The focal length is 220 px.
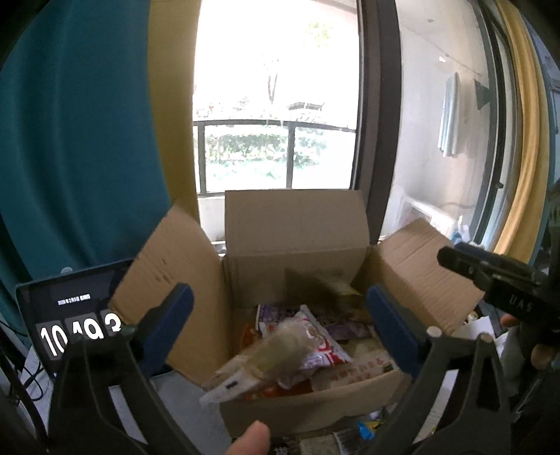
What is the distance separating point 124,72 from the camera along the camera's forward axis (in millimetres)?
122

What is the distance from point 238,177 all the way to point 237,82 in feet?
2.662

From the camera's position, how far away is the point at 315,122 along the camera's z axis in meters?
1.756

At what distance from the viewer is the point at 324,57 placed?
1.447 m

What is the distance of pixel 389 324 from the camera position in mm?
81

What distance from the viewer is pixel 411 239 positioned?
0.329m

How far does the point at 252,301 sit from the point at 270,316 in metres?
0.050

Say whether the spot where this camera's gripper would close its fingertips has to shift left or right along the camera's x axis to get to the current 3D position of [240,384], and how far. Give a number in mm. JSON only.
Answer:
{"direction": "left", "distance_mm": 29}

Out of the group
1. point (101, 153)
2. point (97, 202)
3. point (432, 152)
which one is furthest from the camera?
point (432, 152)

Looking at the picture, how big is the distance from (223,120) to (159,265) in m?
1.645

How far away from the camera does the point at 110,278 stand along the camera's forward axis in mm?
215

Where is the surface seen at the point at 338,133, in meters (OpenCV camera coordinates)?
(0.582, -0.889, 1.869)

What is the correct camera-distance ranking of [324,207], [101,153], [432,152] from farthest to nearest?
[432,152] > [324,207] > [101,153]

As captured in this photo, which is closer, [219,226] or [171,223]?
[171,223]

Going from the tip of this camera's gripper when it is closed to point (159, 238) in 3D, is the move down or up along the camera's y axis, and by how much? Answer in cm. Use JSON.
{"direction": "up", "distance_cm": 2.4}

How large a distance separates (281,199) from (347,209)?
0.414 ft

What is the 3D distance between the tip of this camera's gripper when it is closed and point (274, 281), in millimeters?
246

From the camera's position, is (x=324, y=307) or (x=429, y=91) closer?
(x=324, y=307)

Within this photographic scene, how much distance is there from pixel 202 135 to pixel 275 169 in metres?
0.696

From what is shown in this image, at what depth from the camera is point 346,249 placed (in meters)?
0.375

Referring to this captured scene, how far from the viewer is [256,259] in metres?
0.347

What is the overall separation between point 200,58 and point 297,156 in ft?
3.948

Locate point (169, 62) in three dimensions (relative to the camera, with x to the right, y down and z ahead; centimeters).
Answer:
(-11.1, -16.8, 15.0)

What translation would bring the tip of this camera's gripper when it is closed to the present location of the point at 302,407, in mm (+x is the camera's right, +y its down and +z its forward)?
(22, 123, 6)

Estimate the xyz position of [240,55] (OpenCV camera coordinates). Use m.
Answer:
(-0.293, -1.338, 1.271)

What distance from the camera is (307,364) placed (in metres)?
0.223

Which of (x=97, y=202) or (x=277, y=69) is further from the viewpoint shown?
(x=277, y=69)
